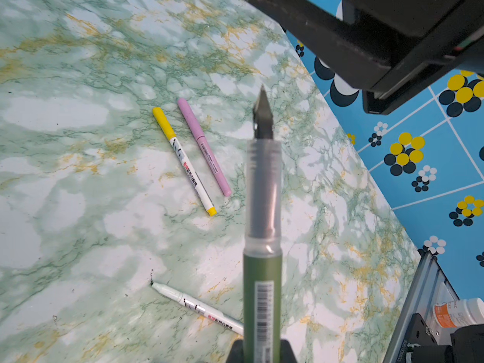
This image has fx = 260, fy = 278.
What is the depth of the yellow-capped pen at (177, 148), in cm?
29.8
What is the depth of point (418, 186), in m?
0.62
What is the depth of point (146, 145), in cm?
29.7
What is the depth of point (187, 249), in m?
0.28
